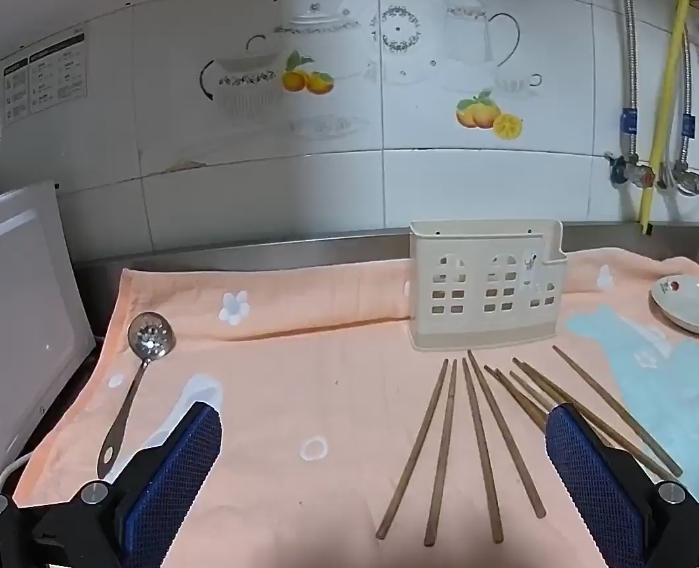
Prompt: The brown chopsticks at 481,445 — depth (cm)?
Response: 31.9 centimeters

Prompt: What's the distance from my viewpoint to the cream utensil holder at 484,289 (cm)?
Response: 43.9 centimeters

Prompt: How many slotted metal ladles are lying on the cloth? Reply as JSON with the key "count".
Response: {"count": 1}

Prompt: Find the depth of the surface at 182,344. I need it in cm.
Response: 50.7 centimeters

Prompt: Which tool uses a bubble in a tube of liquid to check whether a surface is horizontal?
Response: A spirit level

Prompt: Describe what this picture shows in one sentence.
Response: A gripper reaches over a peach cloth on a kitchen counter, where wooden chopsticks, a slotted ladle and a plastic utensil holder sit in front of a tiled wall.

